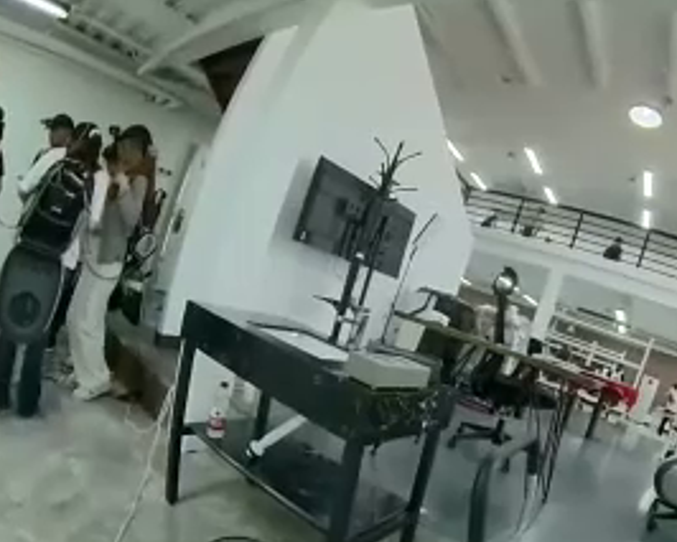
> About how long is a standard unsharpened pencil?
A standard unsharpened pencil is about 19 centimetres long.
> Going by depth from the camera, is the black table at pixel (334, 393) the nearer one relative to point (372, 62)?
yes
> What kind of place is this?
It looks like a large indoor workspace or lab with white walls and a railed upper level.
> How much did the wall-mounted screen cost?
I can't tell what the screen cost from the photo.
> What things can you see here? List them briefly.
People, a dark table, a screen, a bottle, office chairs, a railing, ceiling lights.
